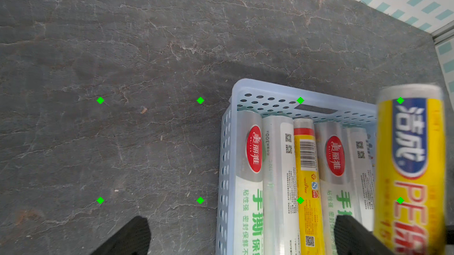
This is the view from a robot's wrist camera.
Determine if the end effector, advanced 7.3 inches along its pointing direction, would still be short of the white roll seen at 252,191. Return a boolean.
false
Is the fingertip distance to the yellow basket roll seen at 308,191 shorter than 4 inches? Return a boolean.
false
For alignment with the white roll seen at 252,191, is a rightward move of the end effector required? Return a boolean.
true
